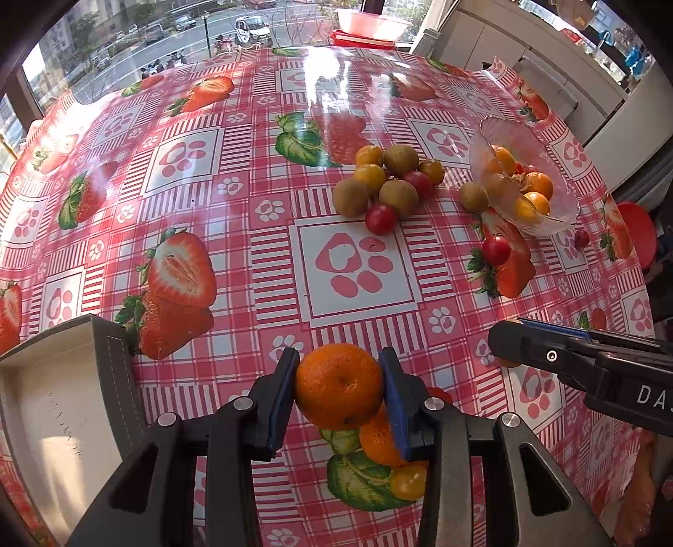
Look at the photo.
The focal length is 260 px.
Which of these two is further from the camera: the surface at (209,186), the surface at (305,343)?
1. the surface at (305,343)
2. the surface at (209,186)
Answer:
2.
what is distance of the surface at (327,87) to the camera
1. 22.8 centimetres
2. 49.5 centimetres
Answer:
1.
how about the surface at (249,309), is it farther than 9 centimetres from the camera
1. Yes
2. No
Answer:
1.
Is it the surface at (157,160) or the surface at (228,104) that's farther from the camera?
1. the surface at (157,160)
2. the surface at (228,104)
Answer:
2.
